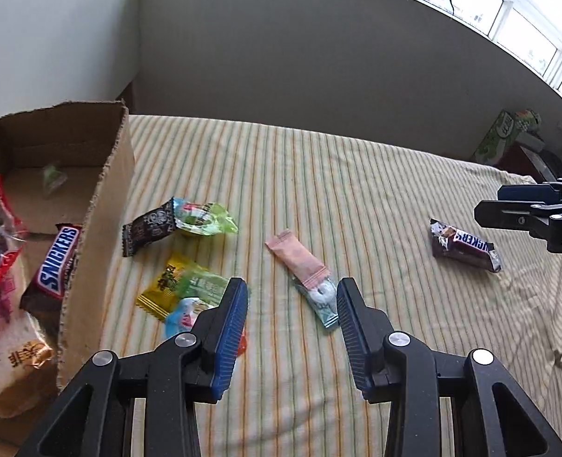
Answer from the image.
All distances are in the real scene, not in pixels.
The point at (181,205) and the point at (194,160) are seven centimetres apart.
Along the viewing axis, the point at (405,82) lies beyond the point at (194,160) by forty centimetres.
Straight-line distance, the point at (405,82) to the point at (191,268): seventy-three centimetres.
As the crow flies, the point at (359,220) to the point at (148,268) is seventeen centimetres.
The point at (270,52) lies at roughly fifty-eight centimetres from the camera.
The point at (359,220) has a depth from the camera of twenty-four centimetres.
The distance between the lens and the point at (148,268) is eighteen centimetres.
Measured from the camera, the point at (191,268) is eighteen centimetres away.
